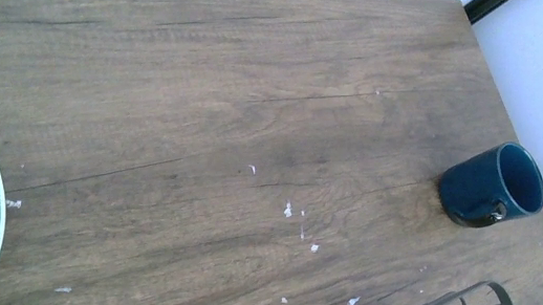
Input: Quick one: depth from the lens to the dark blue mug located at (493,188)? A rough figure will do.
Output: 18 in
